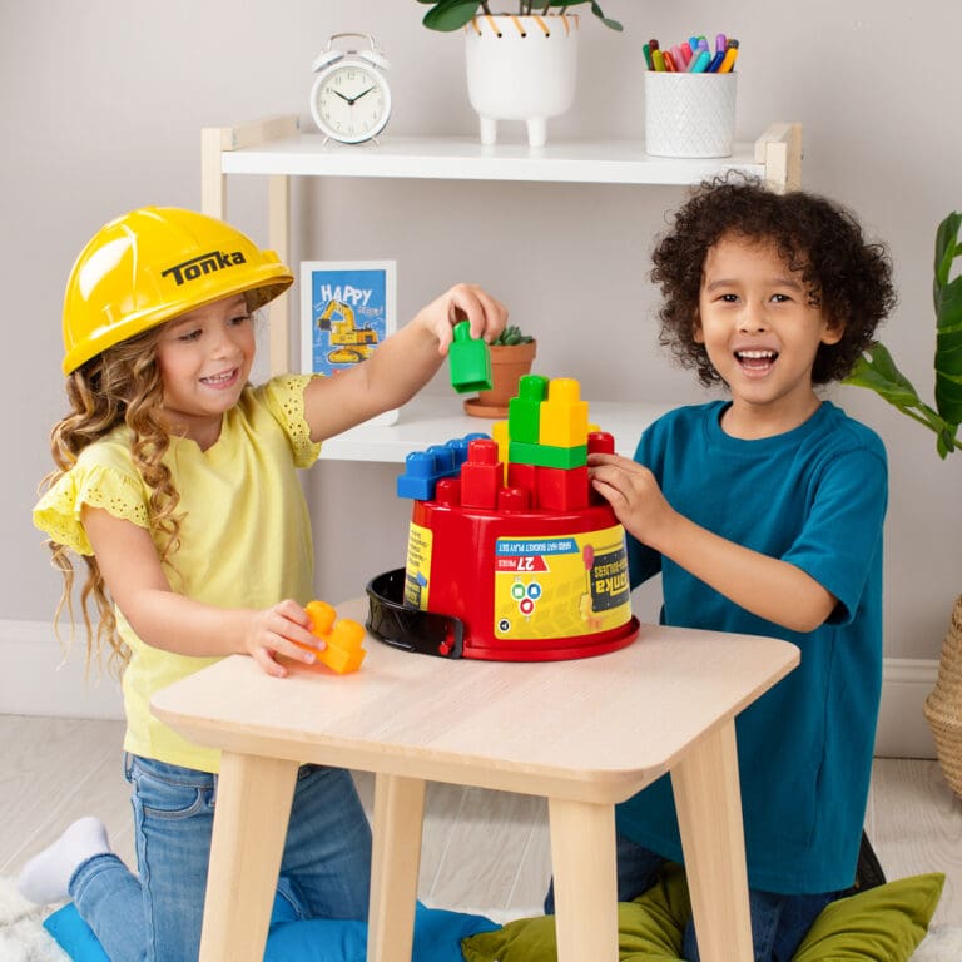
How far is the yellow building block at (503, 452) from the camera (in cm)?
298.6
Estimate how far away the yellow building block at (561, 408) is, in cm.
293.5
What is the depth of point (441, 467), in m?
2.965
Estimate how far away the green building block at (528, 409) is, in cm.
294.9
